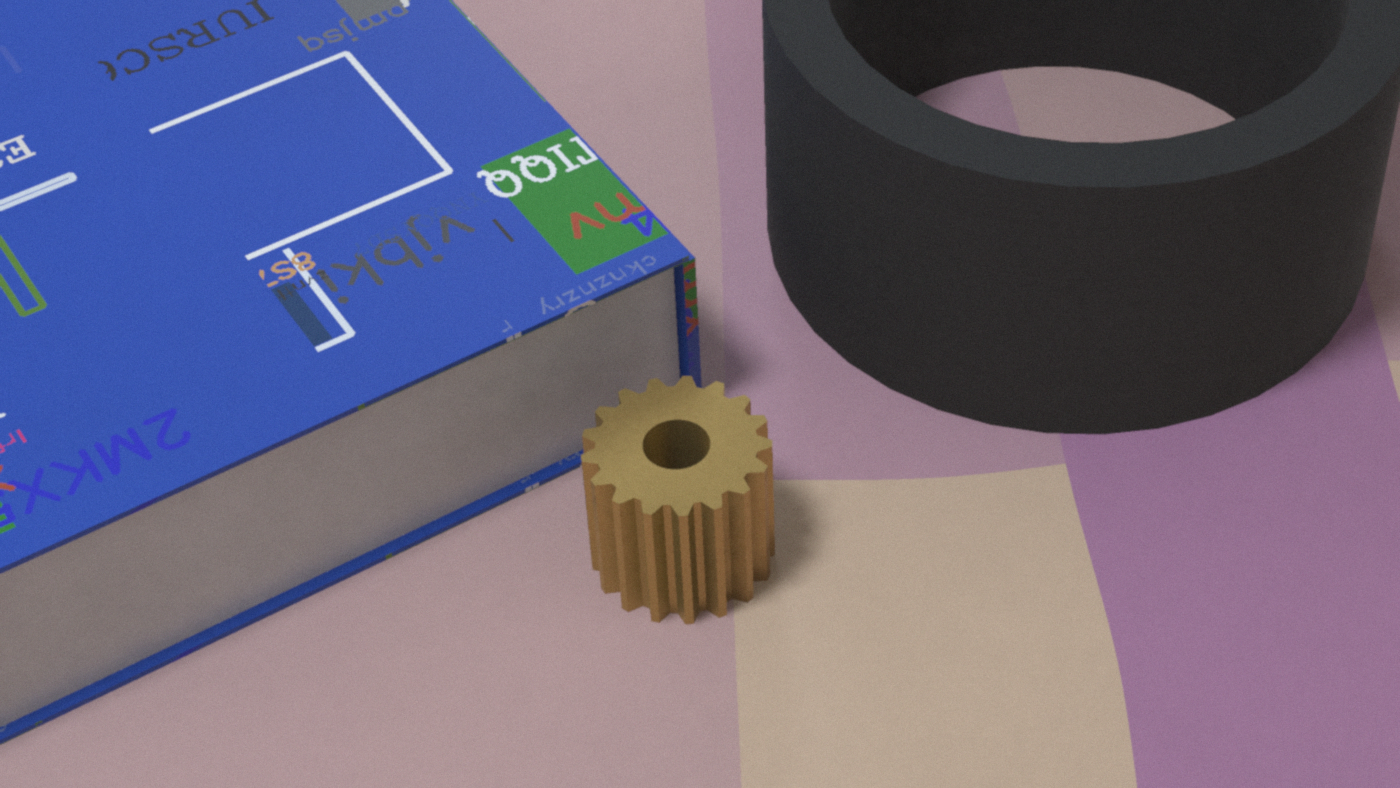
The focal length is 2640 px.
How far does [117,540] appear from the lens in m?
0.345

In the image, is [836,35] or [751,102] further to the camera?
[751,102]

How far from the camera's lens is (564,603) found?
0.367m

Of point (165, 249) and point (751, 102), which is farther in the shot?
point (751, 102)

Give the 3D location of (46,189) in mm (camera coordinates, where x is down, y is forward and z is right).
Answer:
(-30, 384, -95)

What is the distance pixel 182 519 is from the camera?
1.145ft

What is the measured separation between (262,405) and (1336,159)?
0.150m

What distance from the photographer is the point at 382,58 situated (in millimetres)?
402

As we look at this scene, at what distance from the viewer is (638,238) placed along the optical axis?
372mm

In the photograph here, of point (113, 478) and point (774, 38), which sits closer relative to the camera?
point (113, 478)

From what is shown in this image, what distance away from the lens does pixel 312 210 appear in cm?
37.9

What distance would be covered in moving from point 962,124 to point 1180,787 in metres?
0.094

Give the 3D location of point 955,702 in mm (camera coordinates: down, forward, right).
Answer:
(41, 353, 34)

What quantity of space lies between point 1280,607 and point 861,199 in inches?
3.18

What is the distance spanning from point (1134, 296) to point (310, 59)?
131 mm

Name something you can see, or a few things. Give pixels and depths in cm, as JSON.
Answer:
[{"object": "gear", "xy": [679, 499], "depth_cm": 35.0}]

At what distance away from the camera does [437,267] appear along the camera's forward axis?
369mm

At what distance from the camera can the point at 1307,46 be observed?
406 millimetres
